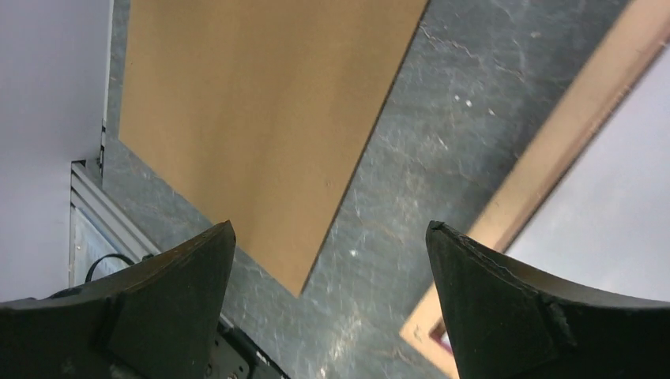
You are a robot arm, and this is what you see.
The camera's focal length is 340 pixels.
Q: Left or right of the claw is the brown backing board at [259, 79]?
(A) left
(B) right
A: A
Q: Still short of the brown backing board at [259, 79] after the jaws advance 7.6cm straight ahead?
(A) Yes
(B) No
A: A
